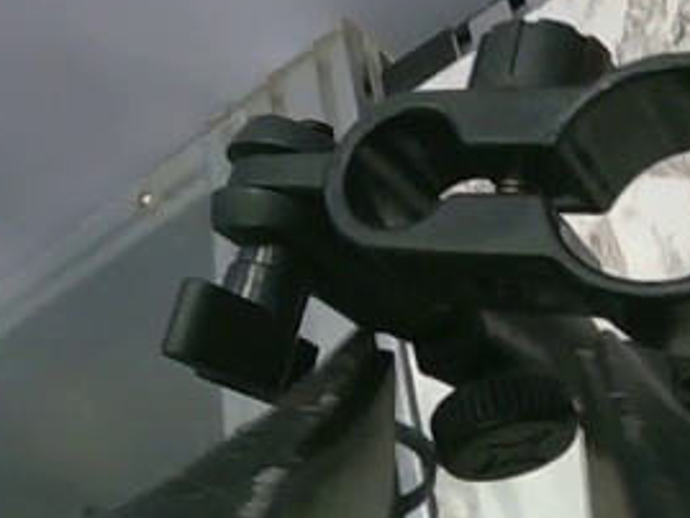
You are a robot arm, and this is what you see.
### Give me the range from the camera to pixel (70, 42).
Close to 0.466 metres.

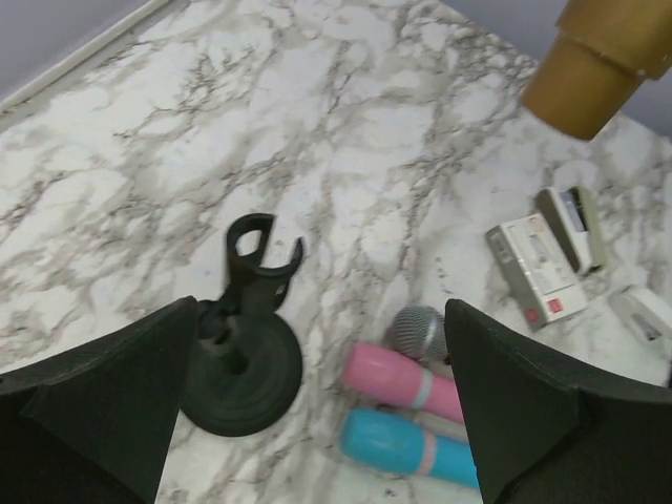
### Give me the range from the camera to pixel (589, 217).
Close to 0.461 metres.

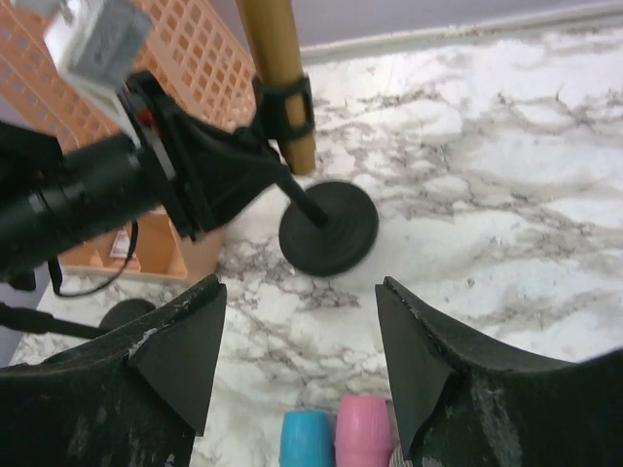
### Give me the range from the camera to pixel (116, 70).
Close to 0.188 metres.

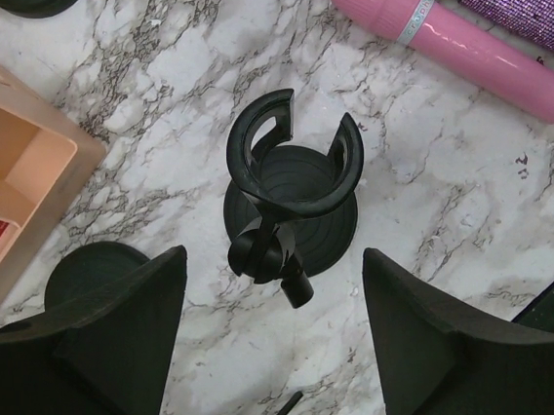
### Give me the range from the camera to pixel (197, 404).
Close to 0.354 metres.

